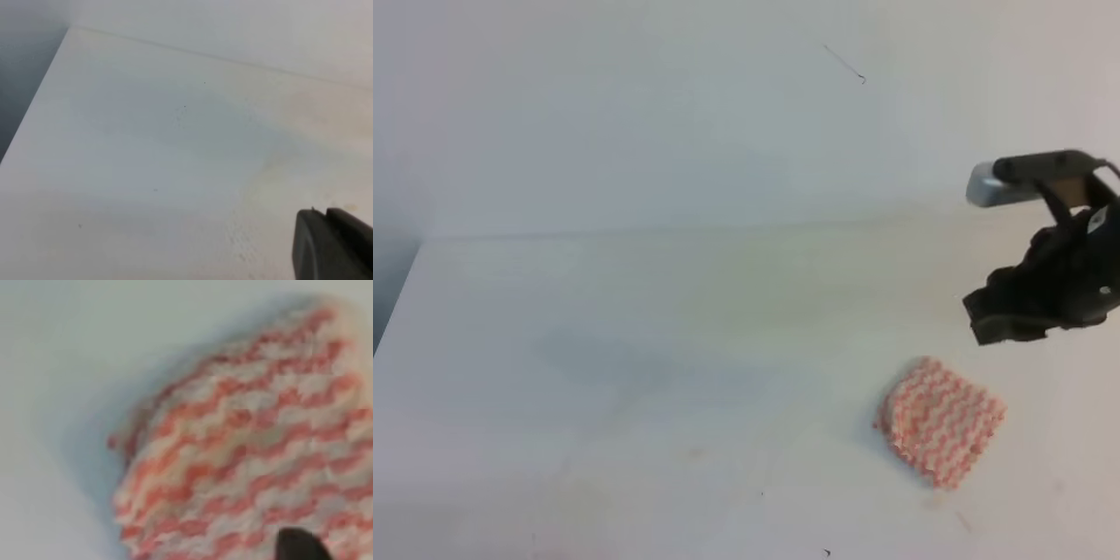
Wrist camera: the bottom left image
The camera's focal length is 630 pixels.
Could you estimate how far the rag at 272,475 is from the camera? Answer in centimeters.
25.1 centimeters
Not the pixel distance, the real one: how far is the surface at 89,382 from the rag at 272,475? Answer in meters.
0.085 meters
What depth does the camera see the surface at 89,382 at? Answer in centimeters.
26.4 centimeters
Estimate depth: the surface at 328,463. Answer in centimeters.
24.7 centimeters
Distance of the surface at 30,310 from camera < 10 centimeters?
nope
